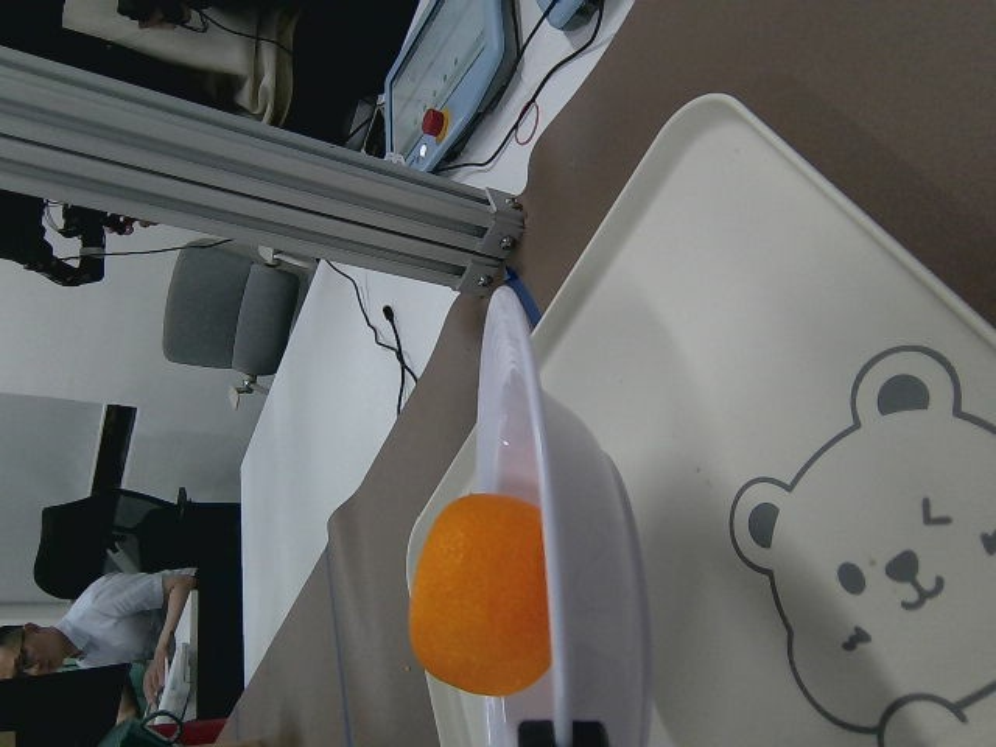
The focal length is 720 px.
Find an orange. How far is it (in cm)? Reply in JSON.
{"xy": [478, 626], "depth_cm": 19.9}
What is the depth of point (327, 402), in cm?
116.0
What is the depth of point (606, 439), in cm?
36.2
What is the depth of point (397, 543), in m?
0.57
